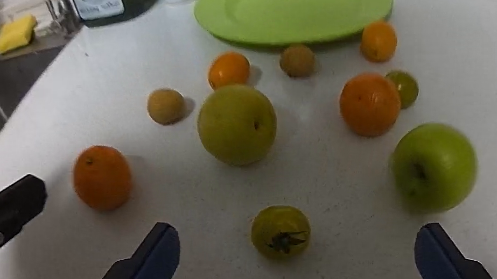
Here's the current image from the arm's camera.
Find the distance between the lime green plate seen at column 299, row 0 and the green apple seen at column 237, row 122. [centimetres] approximately 24 cm
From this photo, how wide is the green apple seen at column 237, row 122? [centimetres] approximately 5 cm
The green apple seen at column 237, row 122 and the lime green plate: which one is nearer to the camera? the green apple
